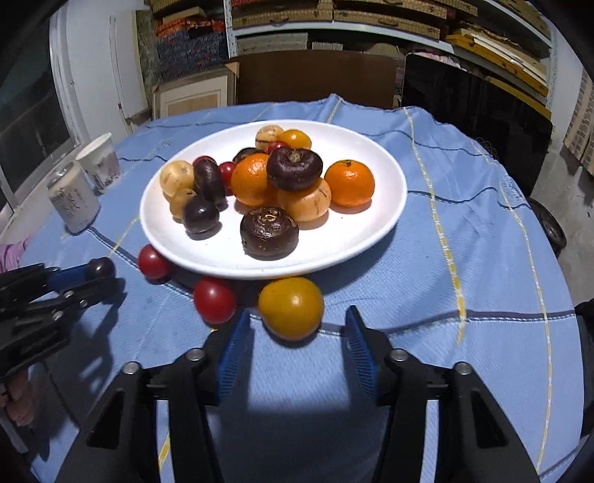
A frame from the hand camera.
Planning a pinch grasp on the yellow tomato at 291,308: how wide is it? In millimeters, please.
I'd say 36 mm.
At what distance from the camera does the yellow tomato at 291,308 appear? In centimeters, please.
That's 11.6 cm.
